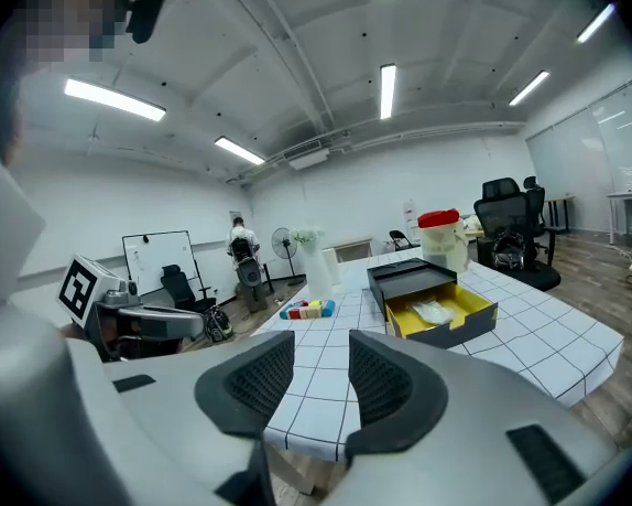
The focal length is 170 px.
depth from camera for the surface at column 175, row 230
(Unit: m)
I'd estimate 2.552 m.
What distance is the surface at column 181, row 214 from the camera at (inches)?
Somewhere near 105.9 in.
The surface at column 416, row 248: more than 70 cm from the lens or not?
yep
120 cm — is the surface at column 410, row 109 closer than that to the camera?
nope
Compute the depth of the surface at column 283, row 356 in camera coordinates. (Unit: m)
It's roughly 0.092 m from the lens.
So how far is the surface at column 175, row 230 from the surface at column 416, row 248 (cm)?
The distance is about 365.3 cm.
